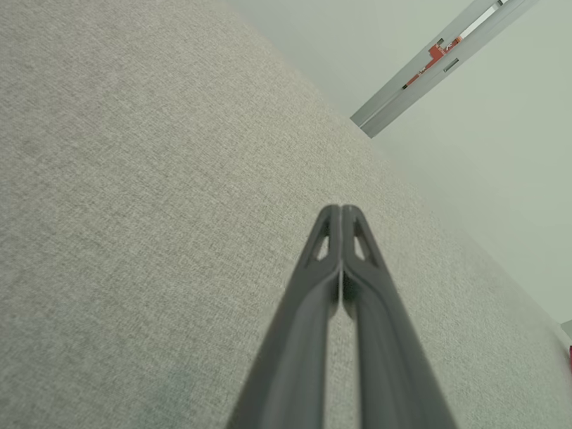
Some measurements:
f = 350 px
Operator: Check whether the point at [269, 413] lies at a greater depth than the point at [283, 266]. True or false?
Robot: false
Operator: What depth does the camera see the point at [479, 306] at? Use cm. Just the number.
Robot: 36.5
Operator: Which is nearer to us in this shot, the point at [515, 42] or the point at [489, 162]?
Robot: point at [515, 42]
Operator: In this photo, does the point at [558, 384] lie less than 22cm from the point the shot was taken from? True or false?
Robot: false
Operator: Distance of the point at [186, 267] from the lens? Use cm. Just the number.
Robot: 18.7
